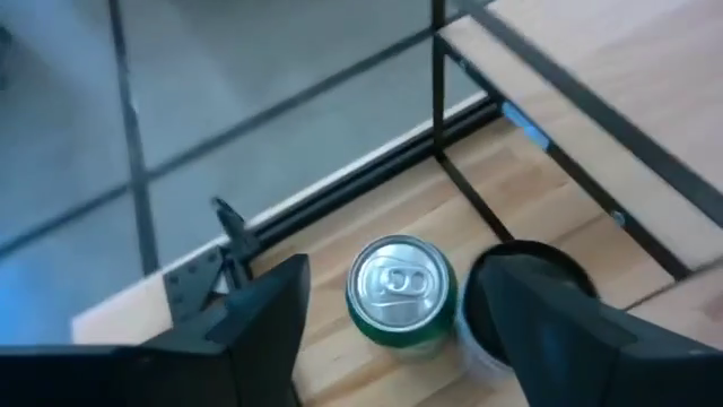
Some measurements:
1. What distance separates the green can seen at (401, 288) from the camera in cm?
20.1 cm.
2. the depth at the surface at (373, 174) in cm?
36.3 cm.
3. distance camera the surface at (23, 163)
(in cm)
184.3 cm.
4. Estimate depth: the surface at (404, 179). (in cm)
37.0 cm.
5. From where this photo was taken, how far away is the surface at (231, 335) in cm?
6.1 cm.
6. Tell me the distance from the camera to the surface at (575, 141). (in cm)
18.8 cm.
